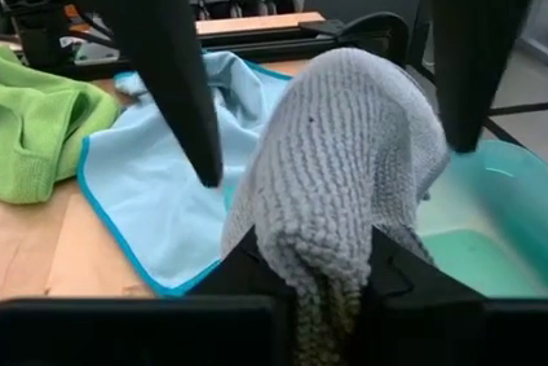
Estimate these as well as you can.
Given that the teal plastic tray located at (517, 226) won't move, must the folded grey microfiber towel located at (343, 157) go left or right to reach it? Right.
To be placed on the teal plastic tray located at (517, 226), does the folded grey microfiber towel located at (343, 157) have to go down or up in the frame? Down.
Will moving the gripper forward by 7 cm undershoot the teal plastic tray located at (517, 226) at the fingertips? Yep.
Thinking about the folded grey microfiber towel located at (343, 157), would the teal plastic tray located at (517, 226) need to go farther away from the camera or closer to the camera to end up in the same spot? Closer.
